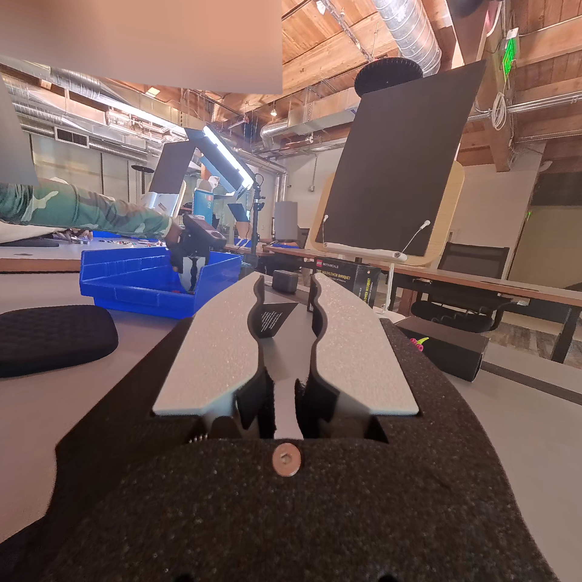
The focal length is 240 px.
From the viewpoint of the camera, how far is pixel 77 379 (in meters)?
0.253

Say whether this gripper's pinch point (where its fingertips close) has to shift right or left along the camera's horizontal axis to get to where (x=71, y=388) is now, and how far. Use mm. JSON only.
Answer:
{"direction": "left", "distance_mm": 212}

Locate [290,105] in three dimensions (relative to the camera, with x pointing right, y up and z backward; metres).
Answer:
(-0.013, 3.146, -4.131)

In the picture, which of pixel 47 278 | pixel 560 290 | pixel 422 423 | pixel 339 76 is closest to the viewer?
pixel 422 423

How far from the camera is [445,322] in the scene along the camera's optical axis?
1.565 meters

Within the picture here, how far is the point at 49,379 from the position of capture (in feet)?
0.809

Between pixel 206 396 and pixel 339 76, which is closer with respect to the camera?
pixel 206 396

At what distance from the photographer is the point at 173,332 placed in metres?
0.087

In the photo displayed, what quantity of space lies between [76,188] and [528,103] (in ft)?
16.406

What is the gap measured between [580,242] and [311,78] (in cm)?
555.0

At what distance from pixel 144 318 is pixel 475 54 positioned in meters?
3.182

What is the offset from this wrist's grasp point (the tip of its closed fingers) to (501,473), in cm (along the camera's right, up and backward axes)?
(4.7, -4.7, 9.3)

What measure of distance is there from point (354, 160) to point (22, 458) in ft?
2.510

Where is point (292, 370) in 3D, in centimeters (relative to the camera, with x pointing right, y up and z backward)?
(0.2, -10.5, -32.1)

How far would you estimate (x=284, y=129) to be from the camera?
13.524 ft

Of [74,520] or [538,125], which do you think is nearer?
[74,520]

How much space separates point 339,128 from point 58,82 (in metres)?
4.314

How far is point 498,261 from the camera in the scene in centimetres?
197.3

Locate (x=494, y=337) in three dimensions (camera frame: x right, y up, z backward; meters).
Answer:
(2.478, -0.567, -2.977)

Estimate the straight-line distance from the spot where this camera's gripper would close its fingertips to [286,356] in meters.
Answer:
0.237

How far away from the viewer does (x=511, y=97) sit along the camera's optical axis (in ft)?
11.285

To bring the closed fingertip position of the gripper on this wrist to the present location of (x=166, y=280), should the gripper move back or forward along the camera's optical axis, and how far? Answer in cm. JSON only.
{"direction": "forward", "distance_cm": 52.5}

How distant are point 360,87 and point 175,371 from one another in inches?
83.69

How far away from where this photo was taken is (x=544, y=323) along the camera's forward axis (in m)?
3.969

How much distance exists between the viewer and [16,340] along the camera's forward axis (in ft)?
0.908

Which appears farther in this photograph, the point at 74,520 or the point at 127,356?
the point at 127,356

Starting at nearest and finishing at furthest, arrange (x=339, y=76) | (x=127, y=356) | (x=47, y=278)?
(x=127, y=356), (x=47, y=278), (x=339, y=76)
